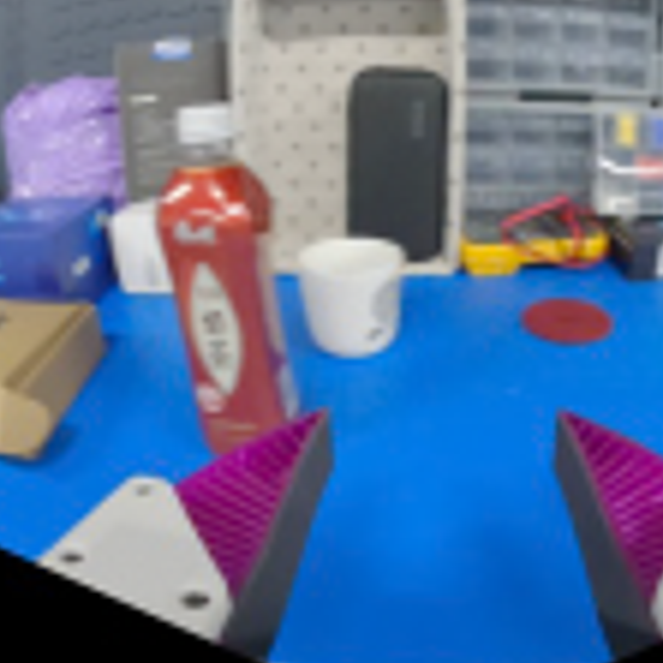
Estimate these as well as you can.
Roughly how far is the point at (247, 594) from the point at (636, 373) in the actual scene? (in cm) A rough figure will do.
39 centimeters
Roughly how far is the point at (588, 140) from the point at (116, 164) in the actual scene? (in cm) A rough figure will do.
63 centimeters
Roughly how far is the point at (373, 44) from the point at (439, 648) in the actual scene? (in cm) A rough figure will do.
59 centimeters
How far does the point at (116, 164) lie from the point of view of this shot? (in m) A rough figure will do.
0.63 meters
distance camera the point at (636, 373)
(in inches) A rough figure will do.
15 inches
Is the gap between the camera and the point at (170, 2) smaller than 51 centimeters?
no
